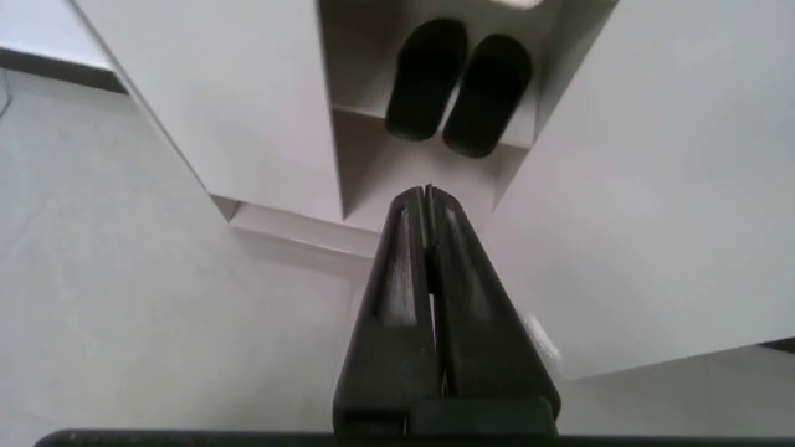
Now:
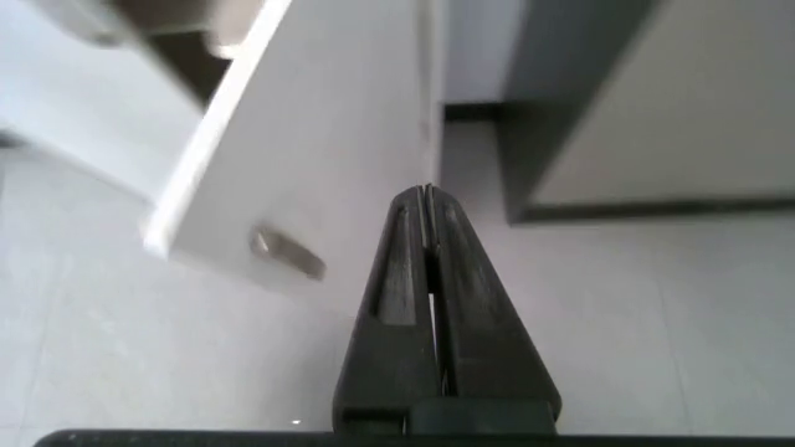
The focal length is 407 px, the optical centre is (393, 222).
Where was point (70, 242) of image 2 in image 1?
[81, 193]
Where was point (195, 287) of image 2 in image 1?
[203, 274]
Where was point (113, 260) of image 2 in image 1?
[122, 222]
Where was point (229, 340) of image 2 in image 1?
[222, 343]
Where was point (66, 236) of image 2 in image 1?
[79, 186]
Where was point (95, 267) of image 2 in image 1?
[98, 225]
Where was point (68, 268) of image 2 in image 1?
[69, 219]
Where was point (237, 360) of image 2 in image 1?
[225, 368]
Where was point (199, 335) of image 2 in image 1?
[190, 328]
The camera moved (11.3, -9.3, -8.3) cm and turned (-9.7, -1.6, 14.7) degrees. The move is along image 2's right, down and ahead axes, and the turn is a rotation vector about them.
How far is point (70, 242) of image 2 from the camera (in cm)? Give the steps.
Same point in image 1: (81, 193)
Lens distortion: small
Corrected for the turn = (81, 193) rotated by (9.7, 1.6, -14.7) degrees = (90, 203)
Disparity in y = 203 - 242 = -39 px
Pixels from centre = 203 - 222 = -19 px
Depth = (focal length · move down - pixels from centre · move ahead) / disparity = (407 · (-9.3) - (-19) · (-8.3)) / (-39) = (-3785.1 - 157.7) / (-39) = -3942.8 / (-39) = 101.1 cm
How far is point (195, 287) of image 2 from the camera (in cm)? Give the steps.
Same point in image 1: (203, 274)
Lens distortion: small
Corrected for the turn = (203, 274) rotated by (9.7, 1.6, -14.7) degrees = (230, 249)
Disparity in y = 249 - 287 = -38 px
Pixels from centre = 249 - 222 = 27 px
Depth = (focal length · move down - pixels from centre · move ahead) / disparity = (407 · (-9.3) - 27 · (-8.3)) / (-38) = (-3785.1 - (-224.1)) / (-38) = -3561 / (-38) = 93.7 cm
